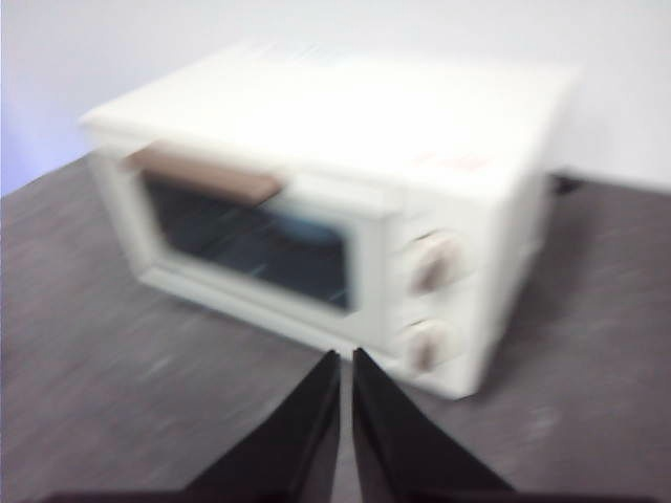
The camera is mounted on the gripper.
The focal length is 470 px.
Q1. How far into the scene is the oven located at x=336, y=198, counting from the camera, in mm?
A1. 311 millimeters

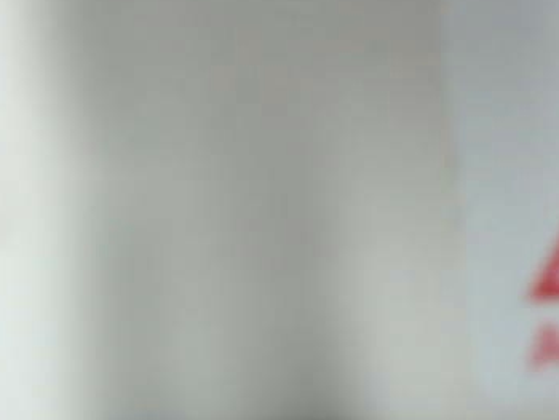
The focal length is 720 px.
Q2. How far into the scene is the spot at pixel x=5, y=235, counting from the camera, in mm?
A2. 97 millimeters

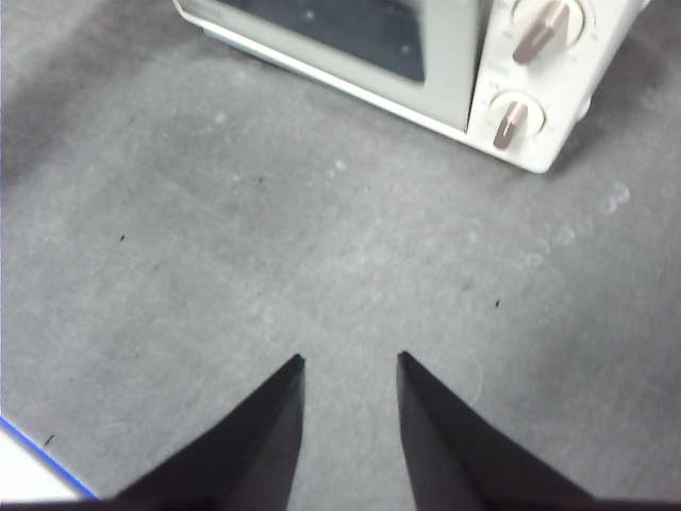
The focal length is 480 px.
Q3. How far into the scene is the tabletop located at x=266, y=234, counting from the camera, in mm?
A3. 388 millimeters

